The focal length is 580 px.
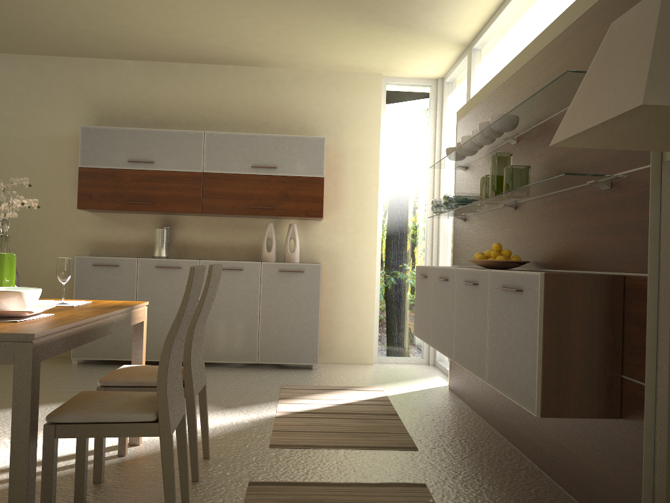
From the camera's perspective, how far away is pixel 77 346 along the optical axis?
7.40ft

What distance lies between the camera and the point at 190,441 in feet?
8.91

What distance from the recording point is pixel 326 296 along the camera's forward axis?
19.4 feet

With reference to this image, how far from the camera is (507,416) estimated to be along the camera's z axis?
3526 millimetres

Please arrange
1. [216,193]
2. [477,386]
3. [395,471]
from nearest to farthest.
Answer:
[395,471] → [477,386] → [216,193]

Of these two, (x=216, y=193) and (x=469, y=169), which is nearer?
(x=469, y=169)

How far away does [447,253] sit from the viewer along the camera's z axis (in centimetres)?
571

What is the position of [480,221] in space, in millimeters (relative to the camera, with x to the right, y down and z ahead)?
(1050, -215, 4185)

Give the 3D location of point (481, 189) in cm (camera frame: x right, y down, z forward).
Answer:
(89, -37, 351)

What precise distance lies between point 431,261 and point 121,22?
367 cm

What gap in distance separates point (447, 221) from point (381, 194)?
29.7 inches

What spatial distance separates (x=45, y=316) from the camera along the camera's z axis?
7.75 ft

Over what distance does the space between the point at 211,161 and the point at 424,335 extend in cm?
265

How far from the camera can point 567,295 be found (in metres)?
2.29

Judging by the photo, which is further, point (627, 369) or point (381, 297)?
point (381, 297)

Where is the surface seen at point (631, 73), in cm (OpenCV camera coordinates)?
(74, -44, 145)

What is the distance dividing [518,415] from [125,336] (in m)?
3.70

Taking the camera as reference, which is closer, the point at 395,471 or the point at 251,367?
the point at 395,471

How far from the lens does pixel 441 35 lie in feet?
16.2

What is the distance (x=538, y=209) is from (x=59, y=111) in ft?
15.8

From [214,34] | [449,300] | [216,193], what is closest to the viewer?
[449,300]

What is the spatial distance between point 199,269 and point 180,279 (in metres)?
3.35

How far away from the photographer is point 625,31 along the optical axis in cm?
159
